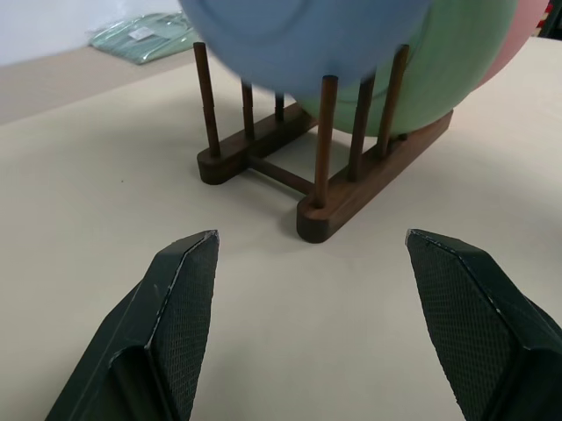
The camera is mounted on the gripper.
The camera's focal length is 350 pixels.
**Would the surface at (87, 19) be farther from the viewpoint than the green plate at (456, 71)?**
yes

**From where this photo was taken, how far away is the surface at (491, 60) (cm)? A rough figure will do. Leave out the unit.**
21

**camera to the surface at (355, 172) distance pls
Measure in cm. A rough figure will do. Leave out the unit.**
24

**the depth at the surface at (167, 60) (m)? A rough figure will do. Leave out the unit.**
0.51

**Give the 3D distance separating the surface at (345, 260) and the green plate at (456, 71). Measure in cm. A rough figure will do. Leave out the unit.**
14

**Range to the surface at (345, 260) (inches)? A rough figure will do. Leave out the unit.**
8

